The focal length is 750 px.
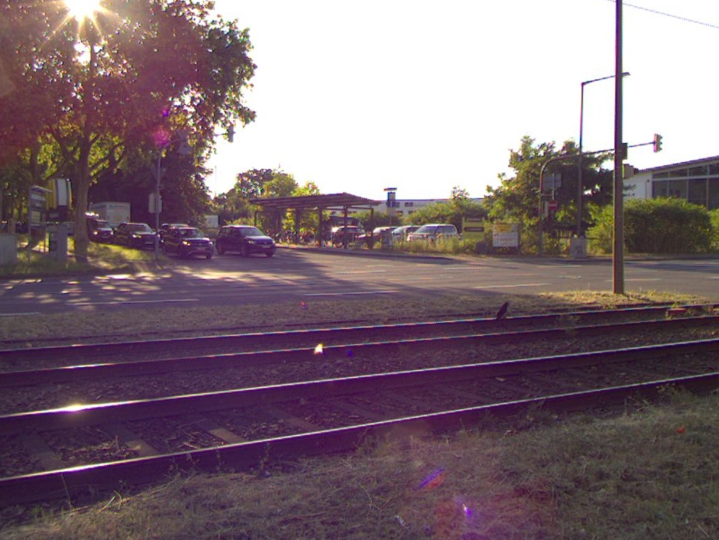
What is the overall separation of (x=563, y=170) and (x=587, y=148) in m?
3.46

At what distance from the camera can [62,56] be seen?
36136 mm

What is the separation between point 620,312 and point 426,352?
283 inches

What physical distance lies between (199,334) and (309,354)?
1.92 m

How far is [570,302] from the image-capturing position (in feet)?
53.1

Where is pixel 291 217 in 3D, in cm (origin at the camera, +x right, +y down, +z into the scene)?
(-556, -408, 6043)

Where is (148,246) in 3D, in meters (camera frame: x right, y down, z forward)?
(-10.98, -1.14, 37.99)

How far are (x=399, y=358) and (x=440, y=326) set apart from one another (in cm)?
366

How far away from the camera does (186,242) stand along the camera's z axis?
3766 centimetres

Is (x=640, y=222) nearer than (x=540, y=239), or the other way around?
(x=540, y=239)

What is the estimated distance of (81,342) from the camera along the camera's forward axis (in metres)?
9.11

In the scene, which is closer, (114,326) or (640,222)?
(114,326)

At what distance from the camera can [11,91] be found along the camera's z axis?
33.8 metres

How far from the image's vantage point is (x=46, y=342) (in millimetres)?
8807

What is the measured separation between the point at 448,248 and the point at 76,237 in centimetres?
2110

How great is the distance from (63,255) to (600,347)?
2467 centimetres

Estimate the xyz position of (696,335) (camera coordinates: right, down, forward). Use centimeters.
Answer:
(458, 84, 1123)

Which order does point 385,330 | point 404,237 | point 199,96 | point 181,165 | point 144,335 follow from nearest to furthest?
1. point 144,335
2. point 385,330
3. point 199,96
4. point 404,237
5. point 181,165

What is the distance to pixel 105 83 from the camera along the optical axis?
36927 millimetres

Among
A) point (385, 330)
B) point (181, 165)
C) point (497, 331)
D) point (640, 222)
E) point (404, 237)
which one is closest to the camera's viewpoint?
point (385, 330)

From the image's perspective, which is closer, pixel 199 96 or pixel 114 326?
pixel 114 326

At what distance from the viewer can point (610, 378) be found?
8477 millimetres

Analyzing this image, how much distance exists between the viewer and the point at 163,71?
37.0m
